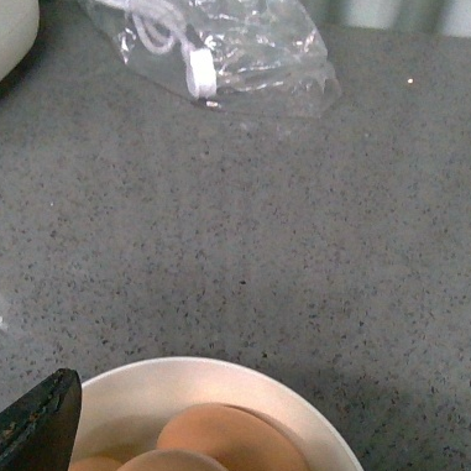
remaining stroke from the gripper tips to the round white bowl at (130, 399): 4.8 centimetres
the smooth orange-brown egg at (271, 470) depth along approach from fingertips: 2.5 centimetres
required lateral move for the round white bowl: Left
left/right shift for the smooth orange-brown egg at (271, 470): 0.4 centimetres right
